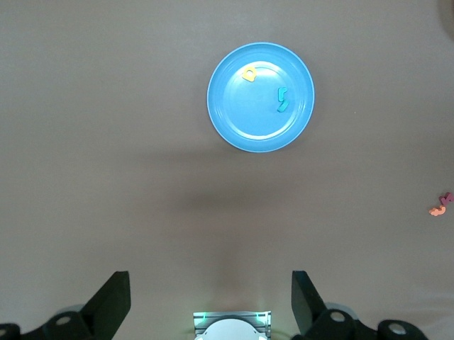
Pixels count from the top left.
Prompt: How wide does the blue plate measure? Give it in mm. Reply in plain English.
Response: I'd estimate 196 mm.

